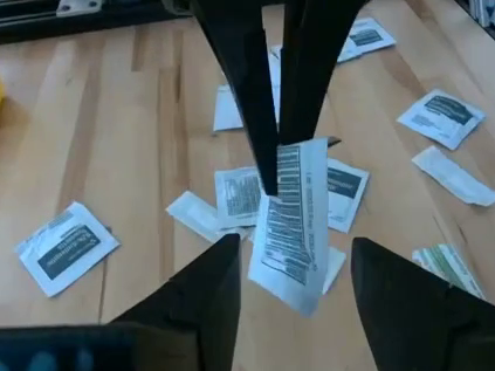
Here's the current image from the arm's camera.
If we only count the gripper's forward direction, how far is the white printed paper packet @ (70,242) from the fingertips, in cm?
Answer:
Around 12.7 cm forward.
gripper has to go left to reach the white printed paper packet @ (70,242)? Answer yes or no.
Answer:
Yes
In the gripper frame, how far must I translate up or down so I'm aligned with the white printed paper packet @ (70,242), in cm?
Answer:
It's 6.7 cm down in the gripper's frame.
